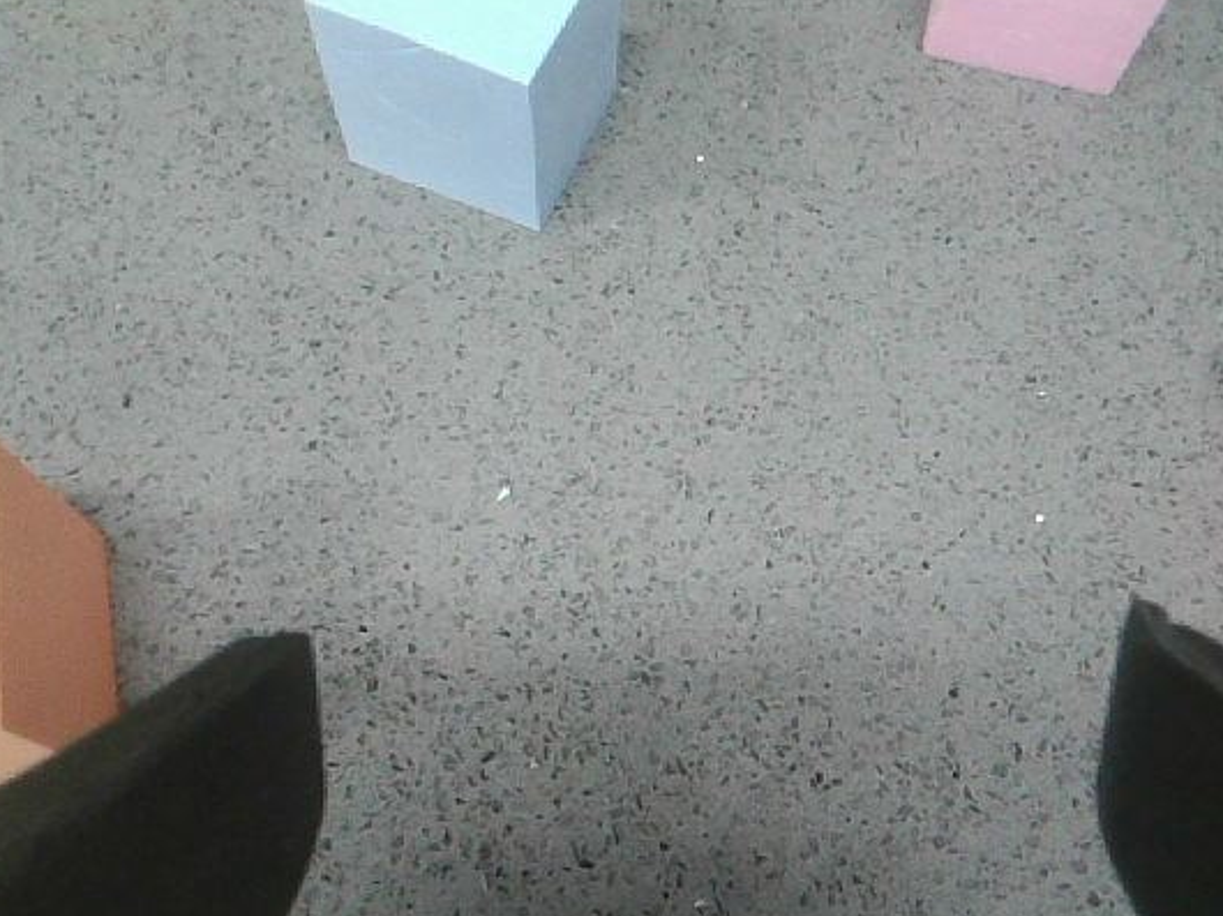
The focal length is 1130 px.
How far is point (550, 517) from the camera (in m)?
0.29
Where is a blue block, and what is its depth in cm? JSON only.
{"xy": [469, 65], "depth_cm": 27.4}
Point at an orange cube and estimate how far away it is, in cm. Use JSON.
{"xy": [31, 607], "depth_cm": 22.4}
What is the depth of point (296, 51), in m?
0.35
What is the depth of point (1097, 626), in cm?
29.2
